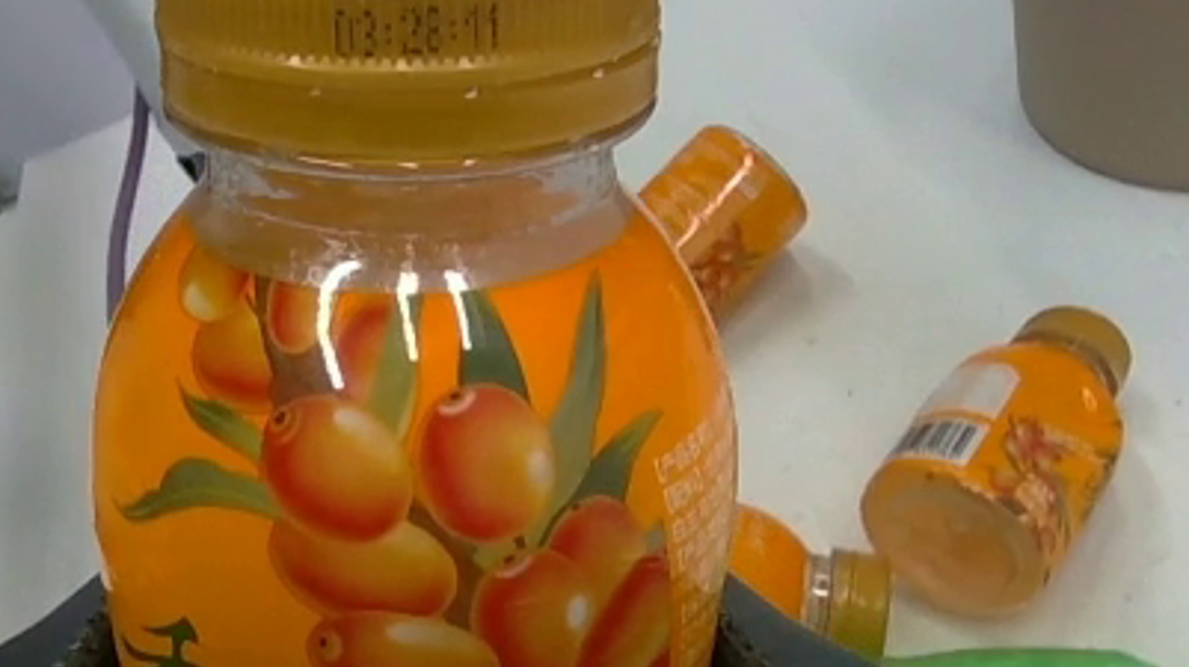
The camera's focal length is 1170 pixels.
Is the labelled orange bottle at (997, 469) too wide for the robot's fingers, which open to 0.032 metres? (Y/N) Y
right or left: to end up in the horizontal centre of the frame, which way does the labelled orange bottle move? left
